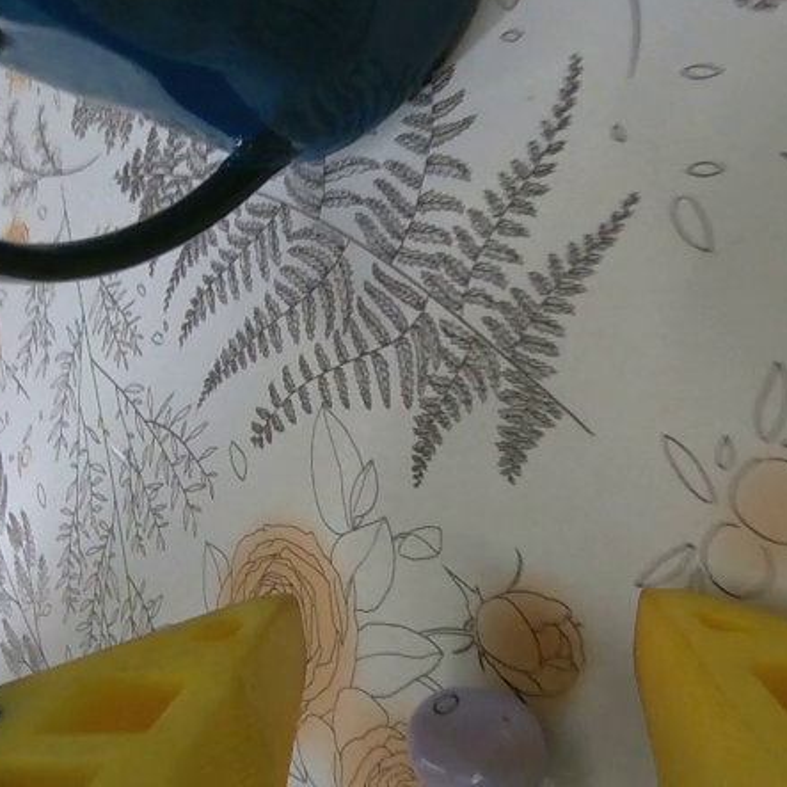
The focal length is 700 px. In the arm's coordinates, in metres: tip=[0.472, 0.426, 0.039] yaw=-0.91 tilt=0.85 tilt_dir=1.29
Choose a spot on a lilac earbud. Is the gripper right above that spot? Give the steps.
Lilac earbud: at (478, 738)
Where the gripper would land: (537, 607)
Gap right in the picture ≈ -0.004 m
Gap up in the picture ≈ -0.017 m
Picture right, in the arm's axes = (cos(yaw), sin(yaw)) = (cos(-0.91), sin(-0.91)) = (0.614, -0.790)
Picture up, in the arm's axes = (-sin(yaw), cos(yaw)) = (0.790, 0.614)
Move = gap right × picture right + gap up × picture up = -0.004 × (0.614, -0.790) + (-0.017) × (0.790, 0.614) = (-0.016, -0.007) m
New position = tip + move = (0.472, 0.426) + (-0.016, -0.007) = (0.456, 0.419) m
Distance to move = √((-0.016)² + (-0.007)²) = 0.017 m
Lined up (within 0.02 m)? 0.017 < 0.02, so yes
